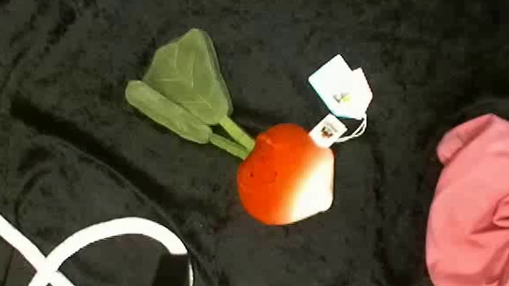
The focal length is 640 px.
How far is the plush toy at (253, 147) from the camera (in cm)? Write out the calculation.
Physical size ≈ 18.8 cm
Endpoints: (153, 55), (322, 210)
Apparent size = √((322 - 153)² + (210 - 55)²) = 229 px
Distance from the camera = focal length × physical size / apparent size = 640 × 18.8 / 229 = 52.5 cm
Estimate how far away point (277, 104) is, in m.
0.549
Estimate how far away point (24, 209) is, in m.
0.604
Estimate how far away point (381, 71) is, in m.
0.530
